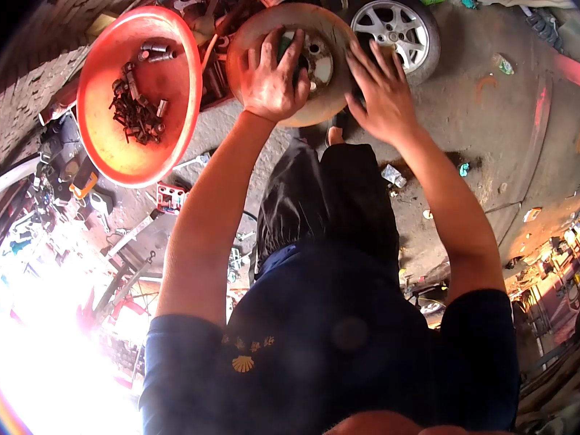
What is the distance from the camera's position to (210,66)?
0.387 metres

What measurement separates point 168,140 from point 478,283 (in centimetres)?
65.4

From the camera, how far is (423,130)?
12.24 inches

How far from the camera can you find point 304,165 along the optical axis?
2.516 feet

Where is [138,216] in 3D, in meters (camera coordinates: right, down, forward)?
(-1.448, -0.010, 1.757)

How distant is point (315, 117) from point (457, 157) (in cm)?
134.5

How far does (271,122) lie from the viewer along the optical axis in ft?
1.188

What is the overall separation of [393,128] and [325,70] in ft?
0.495

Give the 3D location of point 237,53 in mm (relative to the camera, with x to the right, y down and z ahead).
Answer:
(-96, -279, 297)

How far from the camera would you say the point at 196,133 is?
1.218 m

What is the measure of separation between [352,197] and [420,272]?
2078 mm

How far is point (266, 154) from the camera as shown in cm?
129.9

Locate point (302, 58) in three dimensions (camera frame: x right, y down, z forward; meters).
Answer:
(0.015, -0.256, 0.292)

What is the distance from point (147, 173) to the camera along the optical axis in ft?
1.309

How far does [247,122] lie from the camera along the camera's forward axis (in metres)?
0.342

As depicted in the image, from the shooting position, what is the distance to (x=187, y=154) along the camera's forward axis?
1337mm

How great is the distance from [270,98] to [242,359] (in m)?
0.361
